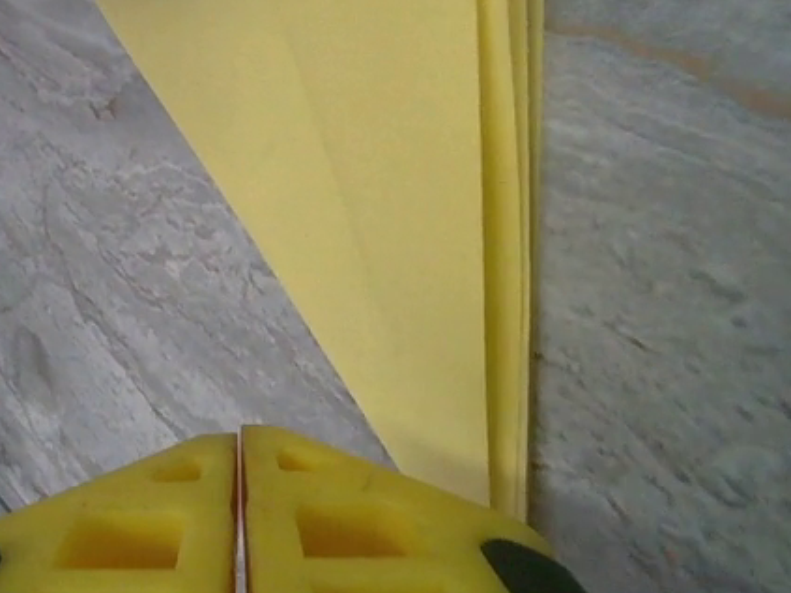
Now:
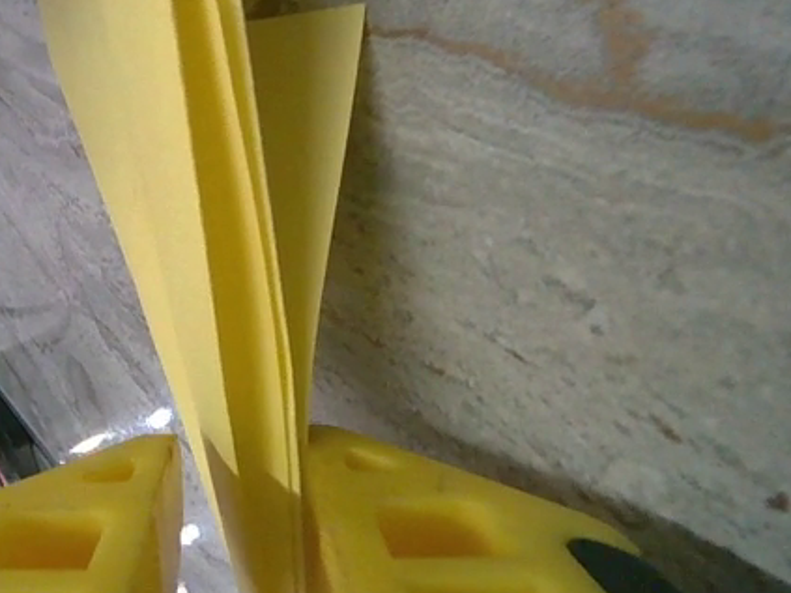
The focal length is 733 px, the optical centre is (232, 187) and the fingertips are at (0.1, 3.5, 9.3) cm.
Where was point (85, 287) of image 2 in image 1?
[67, 255]
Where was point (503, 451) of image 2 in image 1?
[596, 434]
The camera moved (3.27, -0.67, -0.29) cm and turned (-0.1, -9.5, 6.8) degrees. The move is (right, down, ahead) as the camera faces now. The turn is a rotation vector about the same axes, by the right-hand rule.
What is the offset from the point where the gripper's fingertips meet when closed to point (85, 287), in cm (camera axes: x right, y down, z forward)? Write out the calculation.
In image 1: (67, 255)
Lens distortion: small
Corrected for the turn = (67, 255) rotated by (0.1, 9.5, -6.8) degrees = (200, 264)
Parallax in x = 200 - 85 = 115 px
Pixels from centre = 200 - 232 = -32 px
Depth = (focal length * move right - pixels from centre * move ahead) / parallax = (733 * 3.27 - (-32) * (-0.29)) / 115 = (2396.91 - 9.28) / 115 = 2387.63 / 115 = 20.8 cm
Right of the camera = (x - centre x) * depth / focal length = (85 - 232) * 20.8 / 733 = -4.2 cm
Down from the camera = (y - centre y) * depth / focal length = (287 - 187) * 20.8 / 733 = 2.8 cm
Offset = (right, down, depth) - fingertips = (-4.2, 2.8, 20.8) - (0.1, 3.5, 9.3) = (-4.3, -0.7, 11.5) cm
If I closed now, would that point be between the fingertips? no
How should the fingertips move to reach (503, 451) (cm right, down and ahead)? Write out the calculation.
In image 1: (596, 434)
Lens distortion: small
Corrected for the turn = (596, 434) rotated by (0.1, 9.5, -6.8) degrees = (793, 402)
Parallax in x = 793 - 503 = 290 px
Pixels from centre = 793 - 232 = 561 px
Depth = (focal length * move right - pixels from centre * move ahead) / parallax = (733 * 3.27 - 561 * (-0.29)) / 290 = (2396.91 - (-162.69)) / 290 = 2559.6 / 290 = 8.8 cm
Right of the camera = (x - centre x) * depth / focal length = (503 - 232) * 8.8 / 733 = 3.3 cm
Down from the camera = (y - centre y) * depth / focal length = (451 - 187) * 8.8 / 733 = 3.2 cm
Offset = (right, down, depth) - fingertips = (3.3, 3.2, 8.8) - (0.1, 3.5, 9.3) = (3.2, -0.3, -0.5) cm
If I closed now, would that point be between the fingertips? maybe
